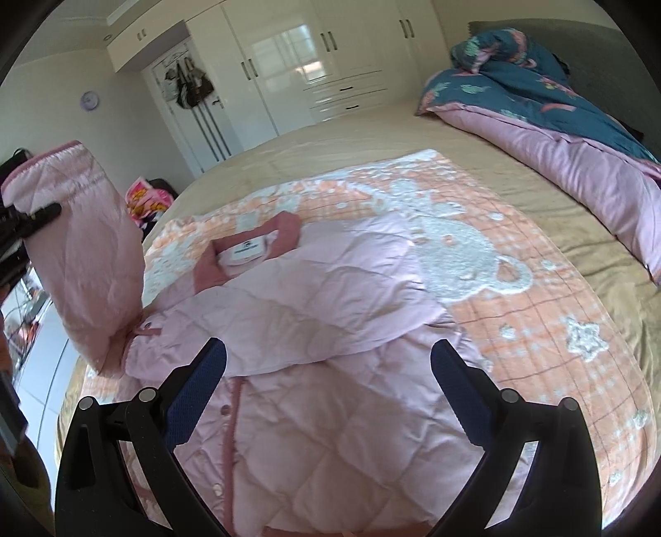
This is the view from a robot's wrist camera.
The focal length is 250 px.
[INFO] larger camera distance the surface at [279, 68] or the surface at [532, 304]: The surface at [279, 68].
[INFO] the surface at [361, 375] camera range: 231 millimetres.
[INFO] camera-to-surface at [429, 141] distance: 700 millimetres.
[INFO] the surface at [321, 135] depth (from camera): 1127 millimetres.
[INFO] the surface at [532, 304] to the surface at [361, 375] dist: 217 millimetres.
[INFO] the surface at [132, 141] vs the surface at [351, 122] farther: The surface at [132, 141].
